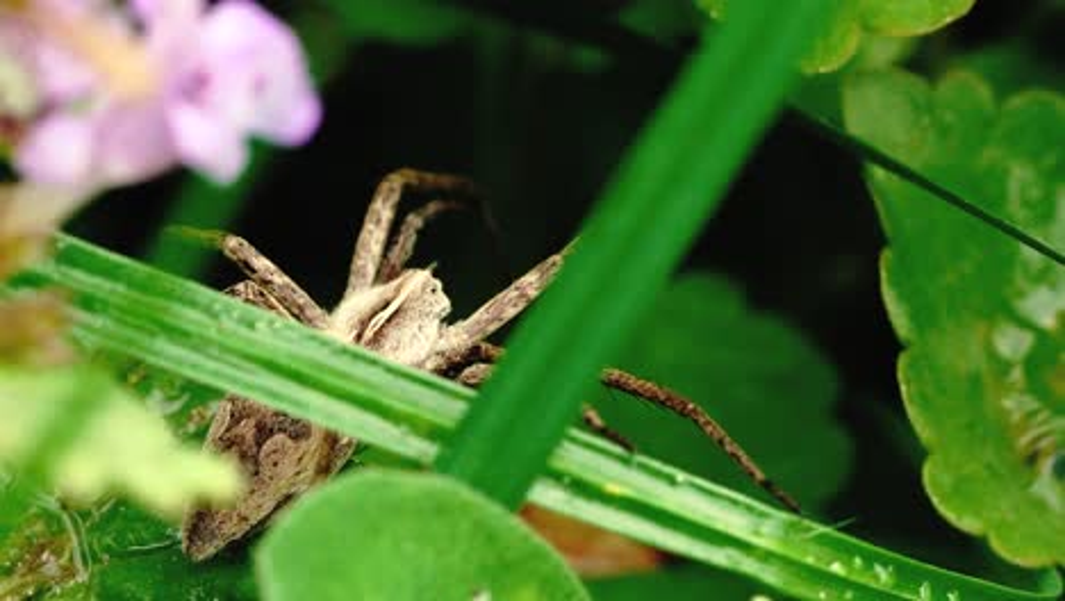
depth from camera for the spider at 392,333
9.8 centimeters

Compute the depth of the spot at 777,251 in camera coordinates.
13.7 centimeters

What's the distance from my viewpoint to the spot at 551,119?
13.9 centimeters

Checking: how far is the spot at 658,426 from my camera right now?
12.0 centimeters

